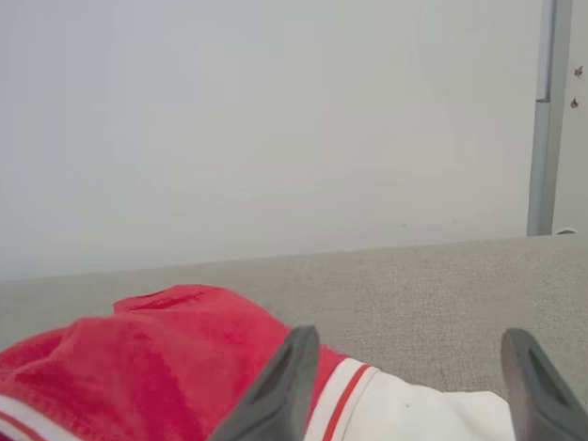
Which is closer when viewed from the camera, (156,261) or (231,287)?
(231,287)

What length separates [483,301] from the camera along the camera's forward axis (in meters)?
0.310

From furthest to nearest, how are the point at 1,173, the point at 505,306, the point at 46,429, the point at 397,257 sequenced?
the point at 1,173
the point at 397,257
the point at 505,306
the point at 46,429

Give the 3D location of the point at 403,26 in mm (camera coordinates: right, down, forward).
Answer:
(116, -207, 497)

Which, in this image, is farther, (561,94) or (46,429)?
(561,94)

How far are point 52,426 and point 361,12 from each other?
0.457 m

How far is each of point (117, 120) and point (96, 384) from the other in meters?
0.431

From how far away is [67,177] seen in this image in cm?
62.2

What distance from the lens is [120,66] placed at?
22.02 inches

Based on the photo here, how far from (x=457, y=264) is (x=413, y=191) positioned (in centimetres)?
21.2

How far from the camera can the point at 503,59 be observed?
0.494m

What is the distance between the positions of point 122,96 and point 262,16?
7.08 inches

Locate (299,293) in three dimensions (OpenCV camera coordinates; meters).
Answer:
(0.005, 0.058, 0.368)

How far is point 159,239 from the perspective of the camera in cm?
63.7

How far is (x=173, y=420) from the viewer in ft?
0.674

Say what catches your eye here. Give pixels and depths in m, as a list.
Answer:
- pale wall [178,92]: 0.561 m

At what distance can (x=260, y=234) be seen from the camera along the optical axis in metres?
0.616

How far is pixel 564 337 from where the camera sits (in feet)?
0.850
